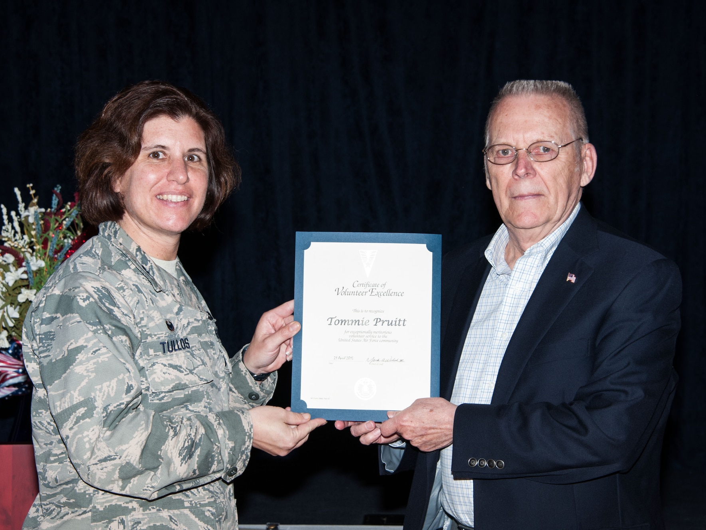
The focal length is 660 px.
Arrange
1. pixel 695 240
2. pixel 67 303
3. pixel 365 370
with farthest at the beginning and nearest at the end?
pixel 695 240
pixel 365 370
pixel 67 303

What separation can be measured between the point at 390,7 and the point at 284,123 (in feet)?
3.83

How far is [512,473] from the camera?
68.8 inches

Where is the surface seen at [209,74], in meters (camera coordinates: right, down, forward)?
(-1.09, -1.44, 5.02)

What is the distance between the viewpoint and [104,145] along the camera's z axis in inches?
77.3

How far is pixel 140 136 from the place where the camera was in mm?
1959

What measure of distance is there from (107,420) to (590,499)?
1268 millimetres

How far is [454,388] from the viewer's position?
207cm

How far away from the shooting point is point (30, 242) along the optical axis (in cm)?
318

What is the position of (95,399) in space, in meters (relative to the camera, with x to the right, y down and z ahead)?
(-0.61, 0.32, 1.58)

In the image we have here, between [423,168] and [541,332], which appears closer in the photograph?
[541,332]

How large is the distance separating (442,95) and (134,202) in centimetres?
343

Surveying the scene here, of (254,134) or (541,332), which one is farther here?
(254,134)

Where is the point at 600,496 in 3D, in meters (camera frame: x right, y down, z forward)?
(0.67, 0.63, 1.77)

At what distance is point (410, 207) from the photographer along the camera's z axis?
5.03m

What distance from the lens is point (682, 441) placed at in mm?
4920

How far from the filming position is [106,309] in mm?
1687

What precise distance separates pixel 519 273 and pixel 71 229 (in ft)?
7.01

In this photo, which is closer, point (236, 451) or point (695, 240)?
point (236, 451)

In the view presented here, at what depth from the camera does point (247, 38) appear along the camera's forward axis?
16.4ft

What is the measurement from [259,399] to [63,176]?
11.9ft

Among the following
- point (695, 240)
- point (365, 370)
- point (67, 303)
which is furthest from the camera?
point (695, 240)

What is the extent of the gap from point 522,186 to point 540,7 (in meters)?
3.38
